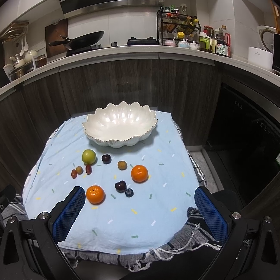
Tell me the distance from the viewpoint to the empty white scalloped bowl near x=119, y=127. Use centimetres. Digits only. 56.3
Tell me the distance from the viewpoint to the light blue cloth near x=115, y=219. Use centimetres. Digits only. 26.2
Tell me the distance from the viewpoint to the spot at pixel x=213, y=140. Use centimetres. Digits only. 85.6
